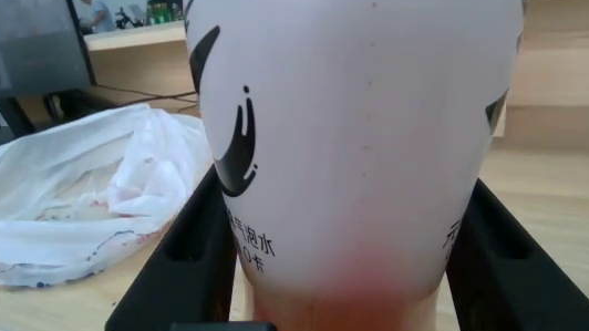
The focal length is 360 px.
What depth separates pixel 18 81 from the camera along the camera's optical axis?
2.366ft

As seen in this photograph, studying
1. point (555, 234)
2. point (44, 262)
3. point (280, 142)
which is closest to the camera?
point (280, 142)

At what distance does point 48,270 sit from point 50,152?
0.24m

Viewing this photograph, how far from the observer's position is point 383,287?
7.7cm

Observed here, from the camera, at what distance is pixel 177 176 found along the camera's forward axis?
0.41m

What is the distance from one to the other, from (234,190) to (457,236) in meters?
0.06

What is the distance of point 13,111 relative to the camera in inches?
30.86

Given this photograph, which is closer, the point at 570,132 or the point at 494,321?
the point at 494,321

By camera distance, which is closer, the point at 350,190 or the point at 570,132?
the point at 350,190

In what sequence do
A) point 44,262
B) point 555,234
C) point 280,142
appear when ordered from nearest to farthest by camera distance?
point 280,142 → point 555,234 → point 44,262

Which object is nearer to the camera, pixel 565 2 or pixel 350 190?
pixel 350 190

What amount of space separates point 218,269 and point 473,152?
6.0 cm

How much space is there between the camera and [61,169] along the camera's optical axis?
553mm

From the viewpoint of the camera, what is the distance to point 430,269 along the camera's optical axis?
80mm

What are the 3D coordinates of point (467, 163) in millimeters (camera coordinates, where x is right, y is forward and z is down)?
(34, 68, 0)

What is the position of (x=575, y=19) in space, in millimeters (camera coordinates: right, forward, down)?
(328, 404, -171)

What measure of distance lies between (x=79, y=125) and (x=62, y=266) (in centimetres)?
25.1

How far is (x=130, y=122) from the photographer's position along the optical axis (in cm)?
54.7

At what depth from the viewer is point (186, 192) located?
384 millimetres

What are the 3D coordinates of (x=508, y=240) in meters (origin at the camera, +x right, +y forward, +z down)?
(0.051, 0.083, 0.018)

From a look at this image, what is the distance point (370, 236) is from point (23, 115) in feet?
3.13

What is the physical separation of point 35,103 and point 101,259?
2.346ft

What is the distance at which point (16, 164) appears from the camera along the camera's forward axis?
51.2cm
